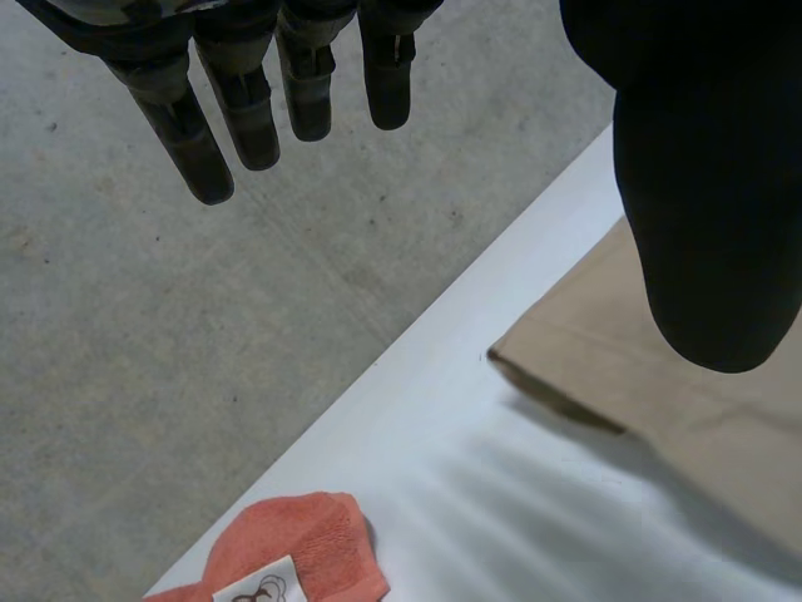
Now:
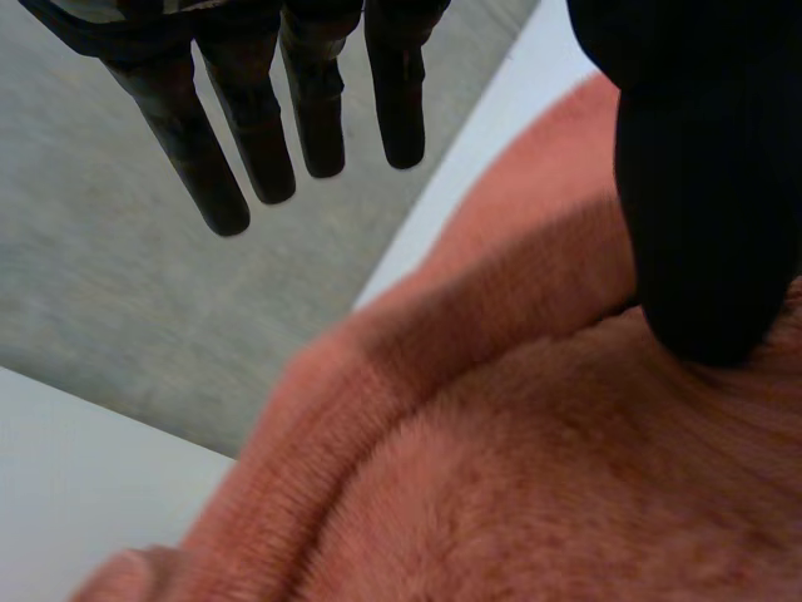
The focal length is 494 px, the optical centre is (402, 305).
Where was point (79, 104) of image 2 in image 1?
[27, 350]
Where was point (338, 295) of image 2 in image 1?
[190, 526]
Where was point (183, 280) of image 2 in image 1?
[58, 493]
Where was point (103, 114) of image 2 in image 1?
[43, 359]
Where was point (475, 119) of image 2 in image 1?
[336, 407]
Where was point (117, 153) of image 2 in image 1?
[42, 388]
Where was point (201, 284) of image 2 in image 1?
[72, 499]
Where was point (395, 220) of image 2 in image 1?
[255, 471]
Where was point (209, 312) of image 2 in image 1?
[70, 524]
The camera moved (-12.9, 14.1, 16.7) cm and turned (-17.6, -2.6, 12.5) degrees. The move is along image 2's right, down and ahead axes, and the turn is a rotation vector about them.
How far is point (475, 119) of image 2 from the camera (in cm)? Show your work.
Match in image 1: (336, 407)
Lens distortion: small
With the camera's turn undone = (336, 407) rotated by (17.6, 2.6, -12.5) degrees = (366, 264)
Disparity in y = 264 − 119 = 145 px
Pixels from centre = 264 − 305 = -41 px
Depth = (focal length × move down − pixels from centre × move ahead) ÷ disparity = (494 × 14.1 − (-41) × 16.7) ÷ 145 = (6965.4 − (-684.7)) ÷ 145 = 7650.1 ÷ 145 = 52.8 cm
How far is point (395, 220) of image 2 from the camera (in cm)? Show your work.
Match in image 1: (255, 471)
Lens distortion: small
With the camera's turn undone = (255, 471) rotated by (17.6, 2.6, -12.5) degrees = (308, 337)
Disparity in y = 337 − 220 = 117 px
Pixels from centre = 337 − 305 = 32 px
Depth = (focal length × move down − pixels from centre × move ahead) ÷ disparity = (494 × 14.1 − 32 × 16.7) ÷ 117 = (6965.4 − 534.4) ÷ 117 = 6431 ÷ 117 = 55.0 cm
